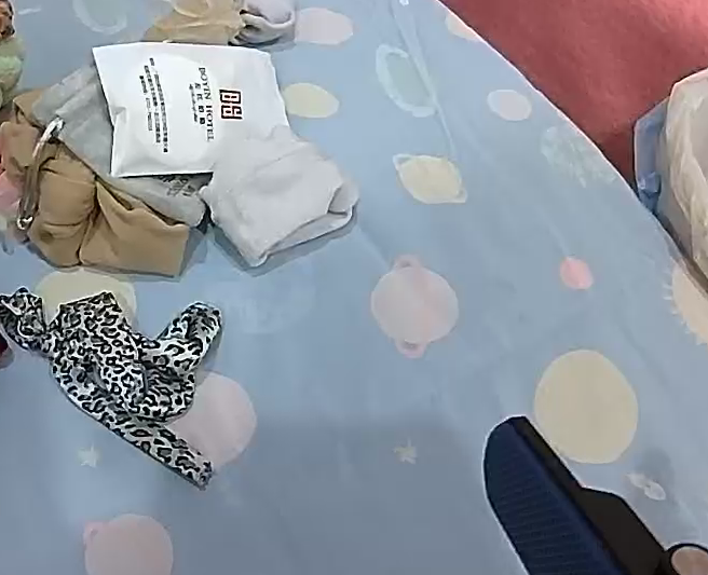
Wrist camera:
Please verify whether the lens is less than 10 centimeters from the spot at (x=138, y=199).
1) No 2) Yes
1
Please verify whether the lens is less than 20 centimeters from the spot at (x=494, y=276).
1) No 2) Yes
1
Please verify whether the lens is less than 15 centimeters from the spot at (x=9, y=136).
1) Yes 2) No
2
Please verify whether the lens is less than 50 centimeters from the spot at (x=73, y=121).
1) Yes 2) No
1
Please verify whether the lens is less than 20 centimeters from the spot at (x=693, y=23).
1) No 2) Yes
1
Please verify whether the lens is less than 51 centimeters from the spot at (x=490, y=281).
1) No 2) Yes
2
